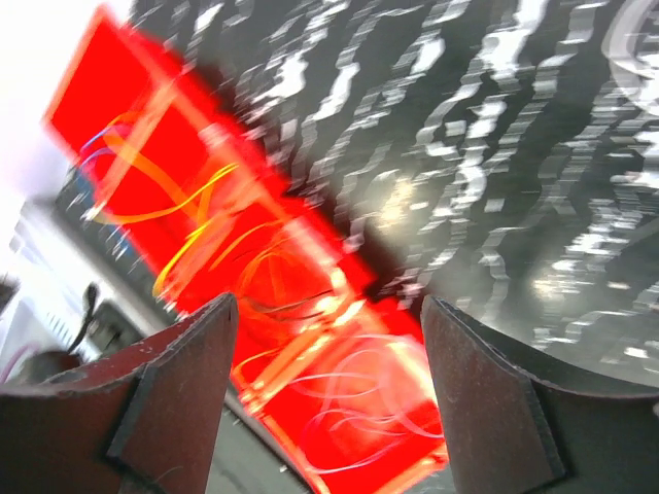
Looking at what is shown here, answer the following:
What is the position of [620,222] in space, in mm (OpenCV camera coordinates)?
(202, -20, 281)

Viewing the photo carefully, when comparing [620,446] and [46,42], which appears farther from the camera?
[46,42]

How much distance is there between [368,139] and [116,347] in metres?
0.400

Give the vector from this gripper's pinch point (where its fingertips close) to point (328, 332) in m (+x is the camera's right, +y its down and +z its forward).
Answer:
(-0.002, 0.040, 0.144)

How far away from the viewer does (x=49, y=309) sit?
0.567 metres

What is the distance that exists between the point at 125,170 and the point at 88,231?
20.7cm

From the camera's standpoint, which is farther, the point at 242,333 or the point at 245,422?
the point at 245,422

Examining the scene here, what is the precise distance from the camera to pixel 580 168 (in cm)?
28.9

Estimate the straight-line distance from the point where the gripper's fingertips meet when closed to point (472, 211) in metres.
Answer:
0.213

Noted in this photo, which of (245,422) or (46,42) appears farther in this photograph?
(46,42)

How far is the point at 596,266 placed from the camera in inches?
11.39

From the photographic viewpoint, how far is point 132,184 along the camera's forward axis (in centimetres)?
38.7

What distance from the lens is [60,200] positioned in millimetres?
561

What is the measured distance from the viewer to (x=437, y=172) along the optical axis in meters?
0.331

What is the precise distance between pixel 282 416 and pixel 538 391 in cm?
33.9

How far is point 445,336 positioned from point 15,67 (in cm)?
58.6

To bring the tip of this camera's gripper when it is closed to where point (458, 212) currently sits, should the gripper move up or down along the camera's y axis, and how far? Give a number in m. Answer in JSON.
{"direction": "up", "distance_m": 0.051}

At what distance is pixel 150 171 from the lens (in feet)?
1.267

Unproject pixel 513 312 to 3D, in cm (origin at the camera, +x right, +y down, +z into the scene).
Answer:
(14.1, 4.8, 31.5)

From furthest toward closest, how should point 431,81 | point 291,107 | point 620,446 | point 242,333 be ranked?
point 242,333, point 291,107, point 431,81, point 620,446

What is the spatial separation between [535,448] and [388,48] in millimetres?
342

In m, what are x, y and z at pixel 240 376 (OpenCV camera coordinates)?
(-0.087, 0.116, 0.374)

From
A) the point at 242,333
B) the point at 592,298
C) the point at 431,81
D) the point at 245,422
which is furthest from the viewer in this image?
the point at 245,422

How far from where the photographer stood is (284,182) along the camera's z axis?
1.284 ft

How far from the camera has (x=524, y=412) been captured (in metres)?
0.071

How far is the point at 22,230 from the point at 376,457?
0.584 metres

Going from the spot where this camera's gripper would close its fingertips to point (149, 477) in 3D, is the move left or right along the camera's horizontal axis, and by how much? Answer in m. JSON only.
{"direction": "left", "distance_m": 0.034}
